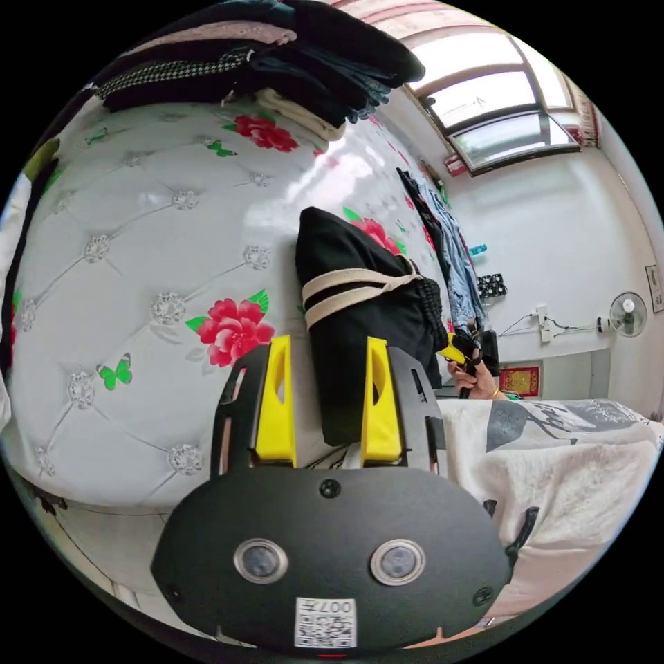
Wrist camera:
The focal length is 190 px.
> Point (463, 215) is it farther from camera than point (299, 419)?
Yes
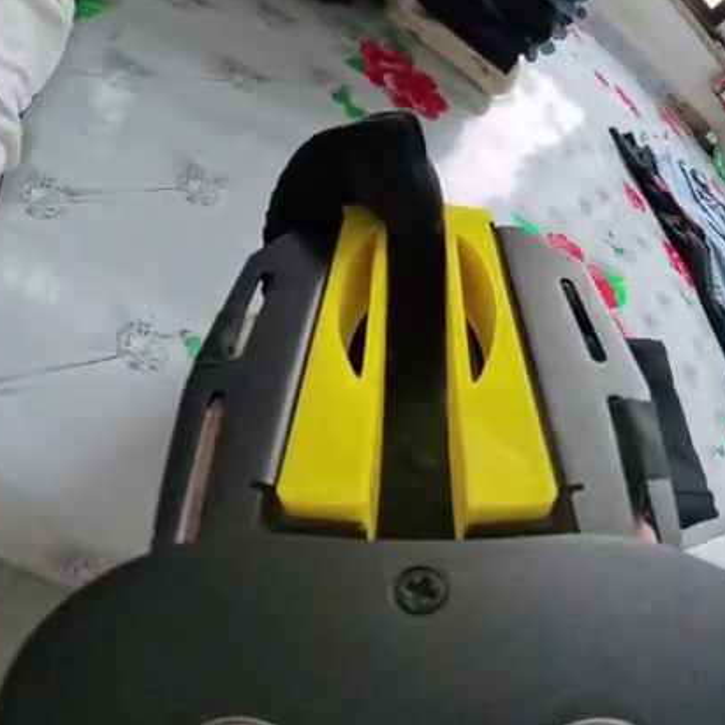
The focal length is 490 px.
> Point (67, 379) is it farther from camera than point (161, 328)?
No
